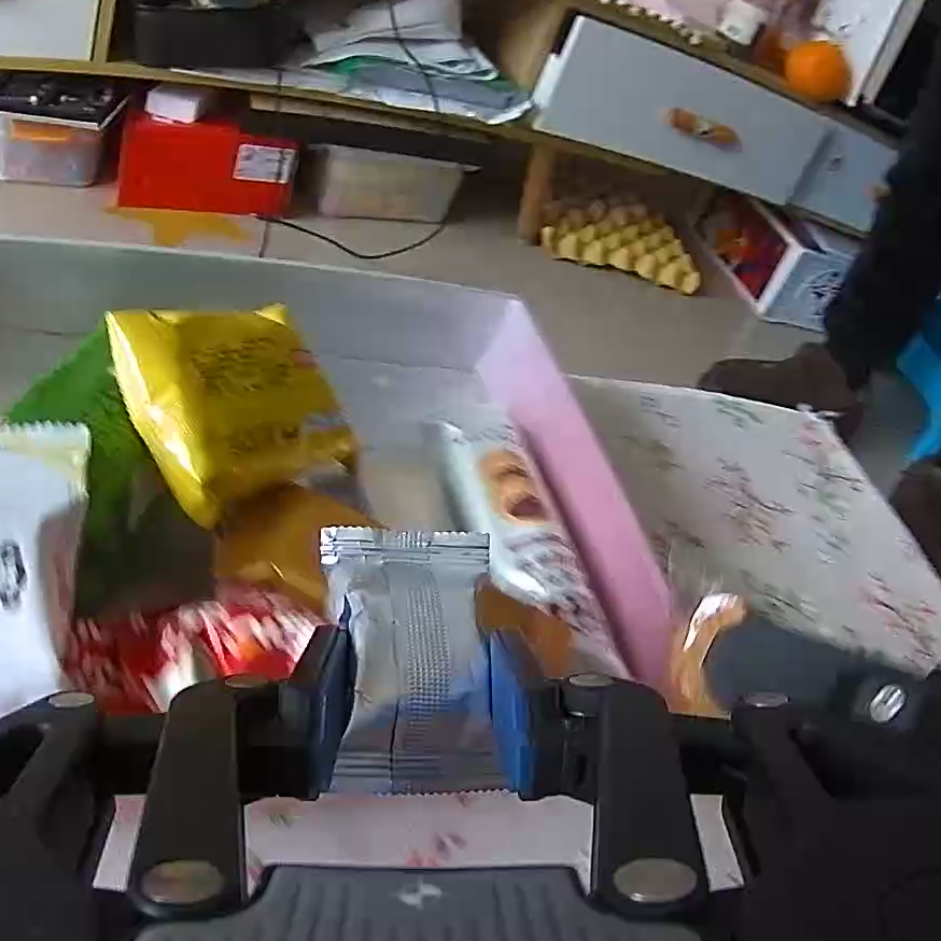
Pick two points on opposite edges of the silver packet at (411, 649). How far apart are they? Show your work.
True size ≈ 4.7 cm
Edges: (407, 532), (418, 792)
Apparent size = √((418 − 407)² + (792 − 532)²) = 260 px
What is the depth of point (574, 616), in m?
0.23
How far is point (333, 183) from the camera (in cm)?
96.9
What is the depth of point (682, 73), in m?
0.89
